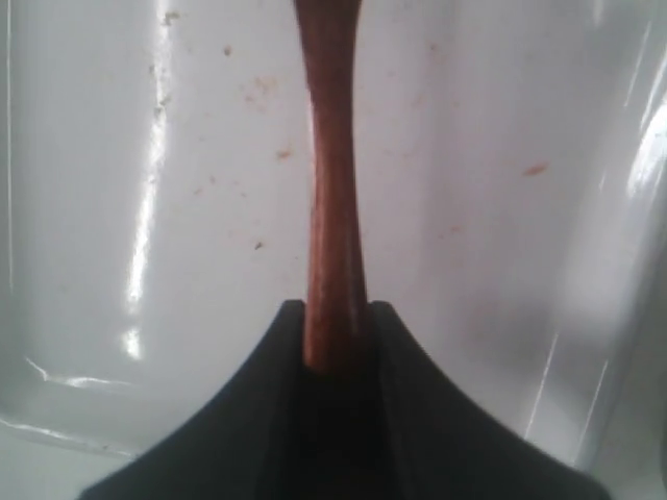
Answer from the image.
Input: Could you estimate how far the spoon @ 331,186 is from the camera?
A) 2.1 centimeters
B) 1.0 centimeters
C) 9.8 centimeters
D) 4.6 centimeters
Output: C)
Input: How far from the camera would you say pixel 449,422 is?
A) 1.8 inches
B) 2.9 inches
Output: B)
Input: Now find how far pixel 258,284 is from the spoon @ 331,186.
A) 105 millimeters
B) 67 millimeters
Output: B)
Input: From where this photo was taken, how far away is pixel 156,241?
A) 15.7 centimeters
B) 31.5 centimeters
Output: A)
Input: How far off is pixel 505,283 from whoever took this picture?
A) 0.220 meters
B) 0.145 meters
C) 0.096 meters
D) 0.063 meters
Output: B)
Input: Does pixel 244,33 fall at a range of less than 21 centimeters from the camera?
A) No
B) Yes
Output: B)
